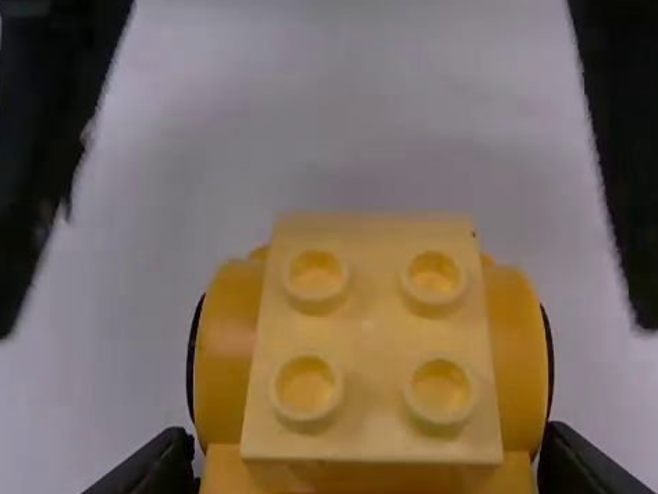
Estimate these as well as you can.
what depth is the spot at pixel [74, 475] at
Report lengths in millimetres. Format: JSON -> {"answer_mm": 106}
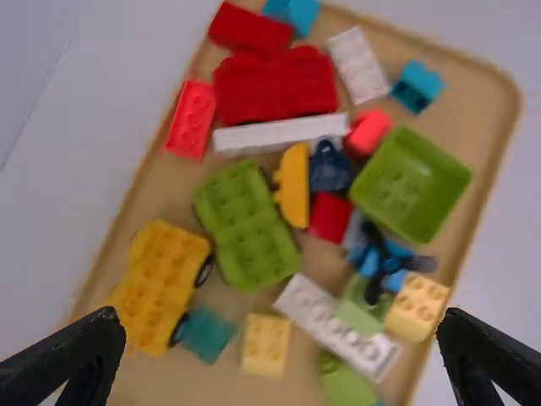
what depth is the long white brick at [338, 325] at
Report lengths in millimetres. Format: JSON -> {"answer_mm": 251}
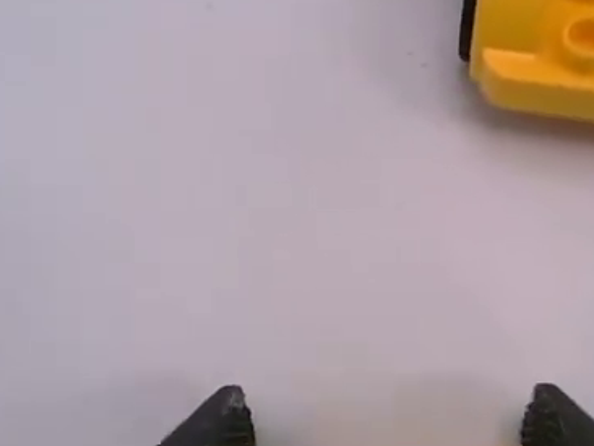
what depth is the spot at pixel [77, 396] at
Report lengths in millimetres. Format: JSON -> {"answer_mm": 117}
